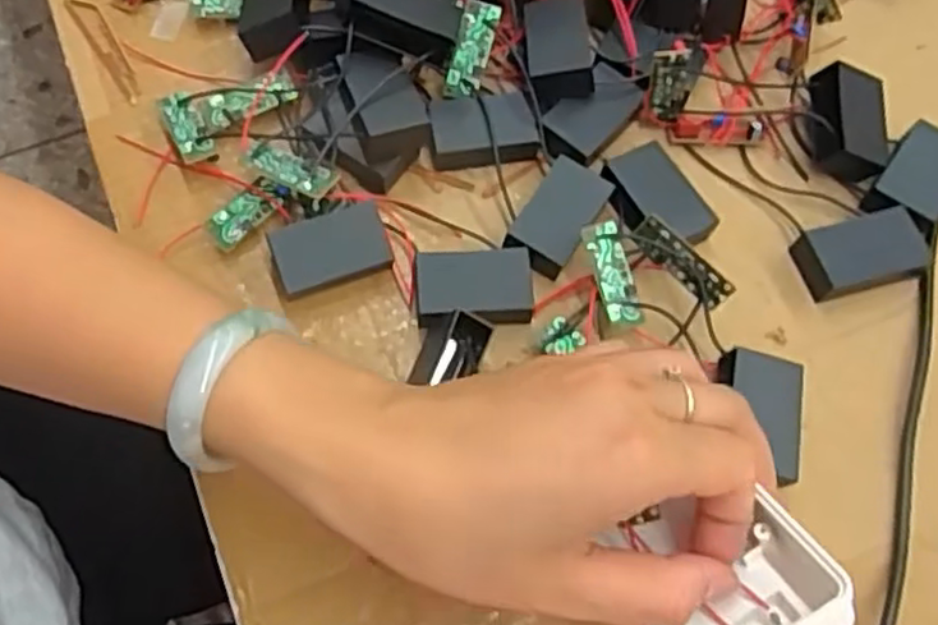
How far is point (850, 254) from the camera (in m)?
0.364
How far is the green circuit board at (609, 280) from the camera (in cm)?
35.1
